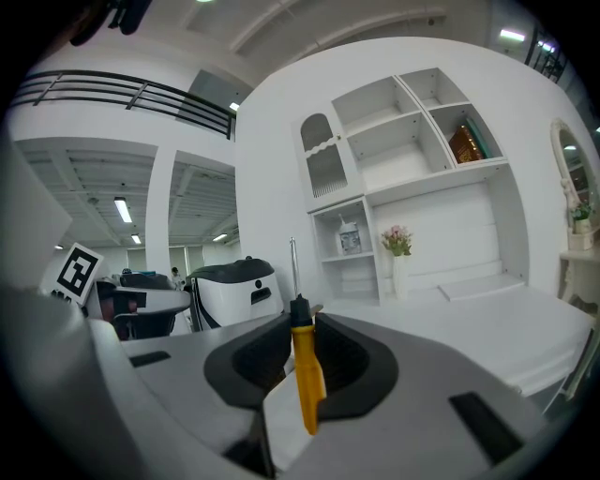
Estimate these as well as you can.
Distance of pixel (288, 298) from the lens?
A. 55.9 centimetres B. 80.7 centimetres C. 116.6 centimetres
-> C
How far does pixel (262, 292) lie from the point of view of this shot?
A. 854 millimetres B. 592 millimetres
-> A
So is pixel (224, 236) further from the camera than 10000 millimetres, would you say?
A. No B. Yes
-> A
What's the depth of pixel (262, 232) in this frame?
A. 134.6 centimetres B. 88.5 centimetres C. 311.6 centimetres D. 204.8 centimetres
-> A
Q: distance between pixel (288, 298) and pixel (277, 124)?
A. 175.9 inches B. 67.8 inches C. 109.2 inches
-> B
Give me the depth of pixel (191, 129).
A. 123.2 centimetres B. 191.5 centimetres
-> A
